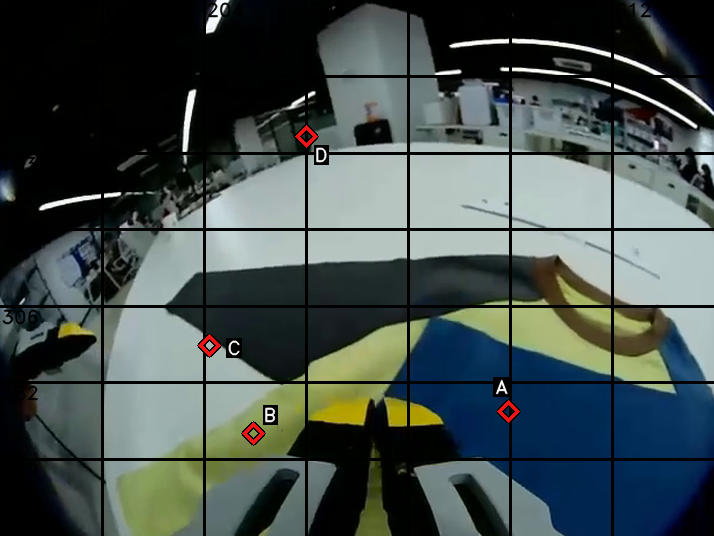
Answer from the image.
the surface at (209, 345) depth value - 7.6 in
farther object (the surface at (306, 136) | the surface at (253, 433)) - the surface at (306, 136)
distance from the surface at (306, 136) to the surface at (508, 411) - 230.2 in
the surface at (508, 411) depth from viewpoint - 3.5 in
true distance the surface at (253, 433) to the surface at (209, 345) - 4.7 in
